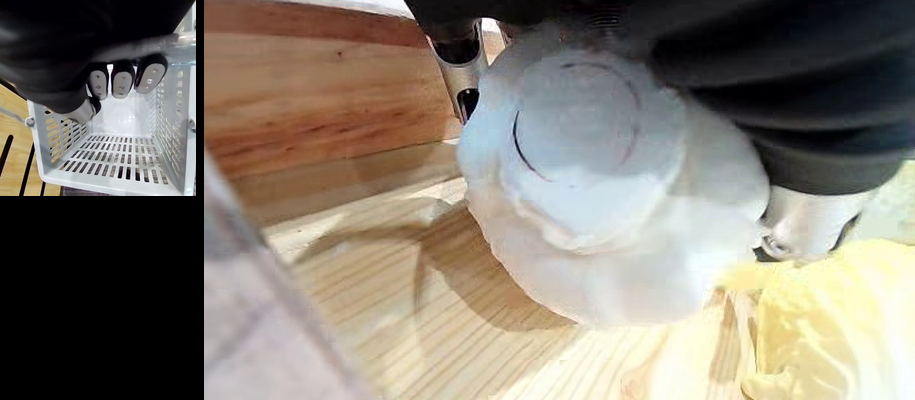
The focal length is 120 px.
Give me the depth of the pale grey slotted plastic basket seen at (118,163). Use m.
0.260
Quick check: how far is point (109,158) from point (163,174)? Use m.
0.111
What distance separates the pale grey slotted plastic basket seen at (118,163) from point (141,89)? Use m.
0.220
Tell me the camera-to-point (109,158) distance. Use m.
0.278
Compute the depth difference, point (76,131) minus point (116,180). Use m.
0.125
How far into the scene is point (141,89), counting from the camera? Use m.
0.096
